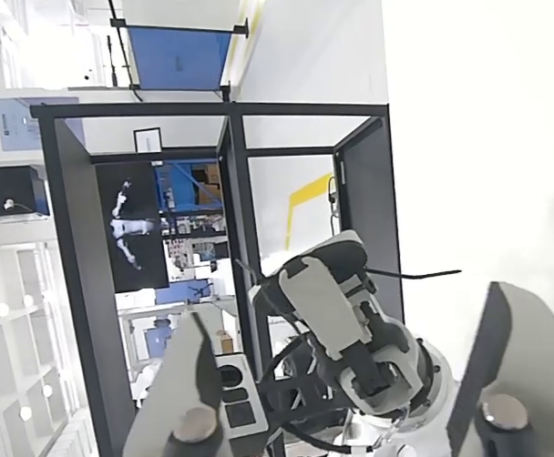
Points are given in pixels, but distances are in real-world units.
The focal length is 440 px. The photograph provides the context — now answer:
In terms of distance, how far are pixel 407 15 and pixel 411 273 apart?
1.031 feet

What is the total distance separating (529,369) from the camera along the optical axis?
8.3cm

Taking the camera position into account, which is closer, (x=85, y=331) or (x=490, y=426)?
(x=490, y=426)

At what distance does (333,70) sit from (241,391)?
6.630 ft

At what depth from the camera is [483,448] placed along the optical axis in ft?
0.242

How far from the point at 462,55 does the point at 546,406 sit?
42.2cm

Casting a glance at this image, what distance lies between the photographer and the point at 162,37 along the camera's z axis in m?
3.486

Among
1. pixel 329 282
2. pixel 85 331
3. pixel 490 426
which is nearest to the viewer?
pixel 490 426

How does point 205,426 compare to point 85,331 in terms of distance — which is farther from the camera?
point 85,331

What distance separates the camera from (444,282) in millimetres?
482

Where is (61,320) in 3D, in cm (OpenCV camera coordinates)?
(-247.1, 107.1, 539.8)

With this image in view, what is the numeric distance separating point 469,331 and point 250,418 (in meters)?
0.276

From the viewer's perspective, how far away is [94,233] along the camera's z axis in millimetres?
1021

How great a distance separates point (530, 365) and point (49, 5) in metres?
5.870

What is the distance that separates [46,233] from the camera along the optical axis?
4455 mm

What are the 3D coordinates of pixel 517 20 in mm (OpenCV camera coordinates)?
(196, -175, 347)

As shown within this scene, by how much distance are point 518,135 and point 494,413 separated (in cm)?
34.1

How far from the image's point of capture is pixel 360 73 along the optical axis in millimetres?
1818

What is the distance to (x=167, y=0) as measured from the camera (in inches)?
118.07

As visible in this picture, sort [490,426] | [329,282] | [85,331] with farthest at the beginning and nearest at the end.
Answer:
1. [85,331]
2. [329,282]
3. [490,426]

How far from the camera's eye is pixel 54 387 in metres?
5.328

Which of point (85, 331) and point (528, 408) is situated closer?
point (528, 408)

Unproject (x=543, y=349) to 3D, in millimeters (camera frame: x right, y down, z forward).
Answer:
(57, 26, 85)
